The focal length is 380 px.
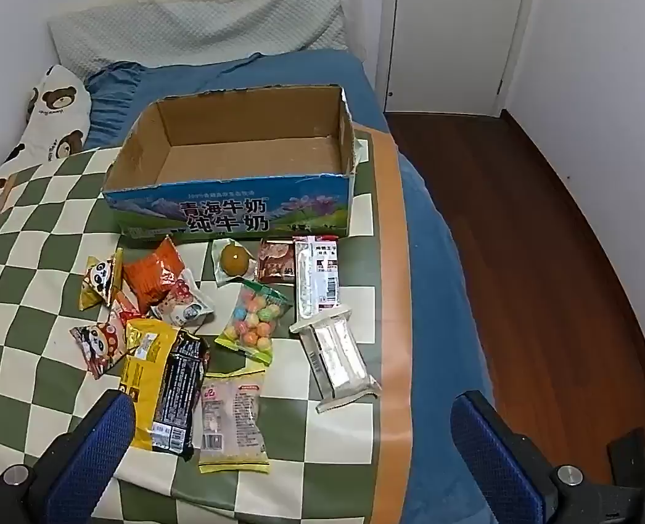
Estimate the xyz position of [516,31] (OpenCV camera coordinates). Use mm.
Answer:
(1142, -1334, 1698)

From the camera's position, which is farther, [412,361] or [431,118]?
[431,118]

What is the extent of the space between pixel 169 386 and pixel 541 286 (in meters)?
1.54

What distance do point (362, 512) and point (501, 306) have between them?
121.4 centimetres

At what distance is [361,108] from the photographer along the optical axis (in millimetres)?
1330

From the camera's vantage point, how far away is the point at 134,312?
0.46m

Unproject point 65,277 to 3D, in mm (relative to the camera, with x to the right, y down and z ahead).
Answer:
(-387, 19, 483)

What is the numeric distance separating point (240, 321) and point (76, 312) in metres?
0.25

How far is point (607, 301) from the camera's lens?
1.42 m

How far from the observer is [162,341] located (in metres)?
0.42

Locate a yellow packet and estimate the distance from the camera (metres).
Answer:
[147, 365], 0.399 metres

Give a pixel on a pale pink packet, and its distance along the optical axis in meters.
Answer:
(234, 414), 0.393 meters

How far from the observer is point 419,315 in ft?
1.56

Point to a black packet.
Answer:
[178, 396]

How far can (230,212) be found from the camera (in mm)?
470

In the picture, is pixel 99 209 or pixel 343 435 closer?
pixel 343 435

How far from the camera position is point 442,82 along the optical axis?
1989mm

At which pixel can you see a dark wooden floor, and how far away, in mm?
(560, 260), 1541 mm

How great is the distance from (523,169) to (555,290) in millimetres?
818

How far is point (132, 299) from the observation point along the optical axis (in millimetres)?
474

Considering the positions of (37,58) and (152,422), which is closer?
(152,422)

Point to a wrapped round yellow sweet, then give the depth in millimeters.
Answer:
(234, 260), 484 millimeters

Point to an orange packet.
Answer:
[153,275]
